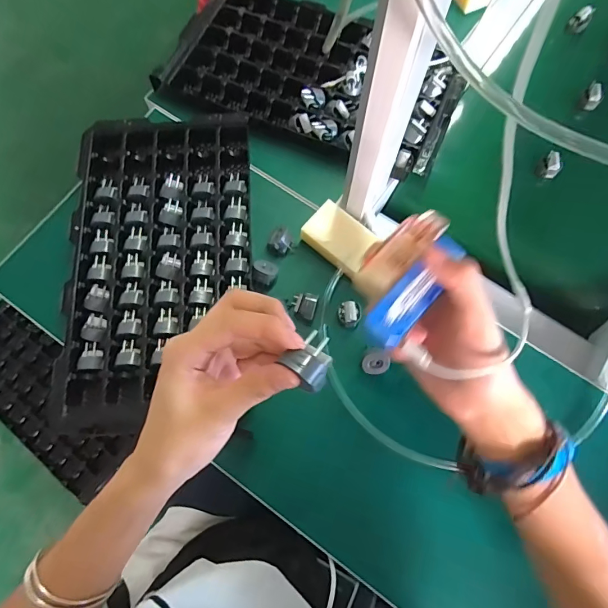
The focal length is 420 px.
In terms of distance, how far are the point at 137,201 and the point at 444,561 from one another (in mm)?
499

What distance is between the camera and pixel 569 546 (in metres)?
0.295

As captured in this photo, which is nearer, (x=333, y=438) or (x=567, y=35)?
(x=333, y=438)

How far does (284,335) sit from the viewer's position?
0.747ft

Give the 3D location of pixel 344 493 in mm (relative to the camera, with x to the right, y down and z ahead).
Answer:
(42, 195, 429)

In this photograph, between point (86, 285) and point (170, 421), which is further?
point (86, 285)

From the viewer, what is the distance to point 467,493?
40.2 cm

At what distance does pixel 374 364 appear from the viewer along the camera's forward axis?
1.422ft

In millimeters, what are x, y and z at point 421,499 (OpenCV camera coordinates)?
(118, 196, 416)

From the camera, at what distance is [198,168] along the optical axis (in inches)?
20.23

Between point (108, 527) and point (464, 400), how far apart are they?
0.237 meters

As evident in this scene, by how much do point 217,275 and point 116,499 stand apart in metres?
0.256

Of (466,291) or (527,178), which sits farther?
(527,178)

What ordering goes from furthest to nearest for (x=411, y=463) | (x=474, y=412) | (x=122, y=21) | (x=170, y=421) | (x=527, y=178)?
(x=122, y=21) → (x=527, y=178) → (x=411, y=463) → (x=474, y=412) → (x=170, y=421)

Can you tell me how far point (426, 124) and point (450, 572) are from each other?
1.589ft

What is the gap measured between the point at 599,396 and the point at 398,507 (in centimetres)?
24.1

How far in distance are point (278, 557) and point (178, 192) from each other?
1.323 feet

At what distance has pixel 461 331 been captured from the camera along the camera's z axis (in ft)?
0.806

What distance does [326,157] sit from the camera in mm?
575

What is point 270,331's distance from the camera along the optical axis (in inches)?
8.99

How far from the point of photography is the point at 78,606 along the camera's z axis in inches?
11.50

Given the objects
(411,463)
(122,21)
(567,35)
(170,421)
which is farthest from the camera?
(122,21)

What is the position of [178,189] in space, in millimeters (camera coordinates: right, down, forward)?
(-145, -132, 481)
